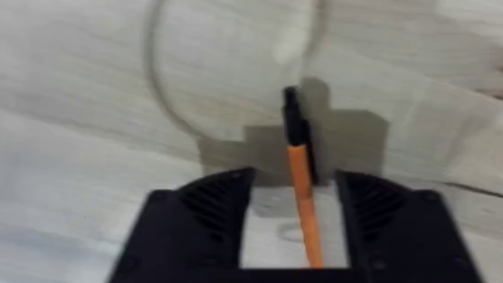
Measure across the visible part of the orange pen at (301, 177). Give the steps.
Real span: about 1.5 cm
Edge pixels: (292, 179), (315, 175)
Span in pixels = sqrt((315 - 292)^2 + (179 - 175)^2) = 23 px
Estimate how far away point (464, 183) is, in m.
0.211
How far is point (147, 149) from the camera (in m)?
0.201
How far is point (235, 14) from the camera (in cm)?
16.1
